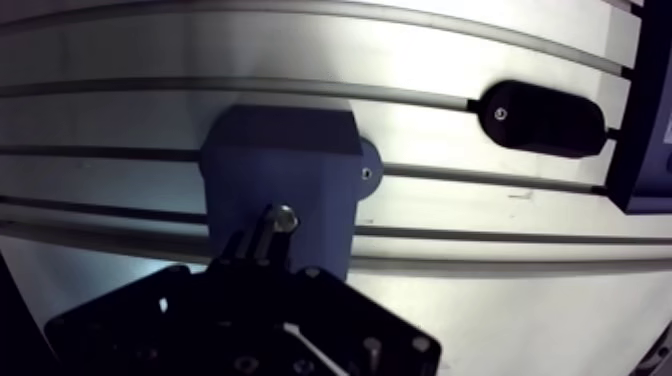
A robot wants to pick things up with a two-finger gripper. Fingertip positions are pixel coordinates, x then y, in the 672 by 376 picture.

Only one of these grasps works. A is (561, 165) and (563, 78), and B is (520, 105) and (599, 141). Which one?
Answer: A

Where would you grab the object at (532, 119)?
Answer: [[532, 164], [556, 75]]

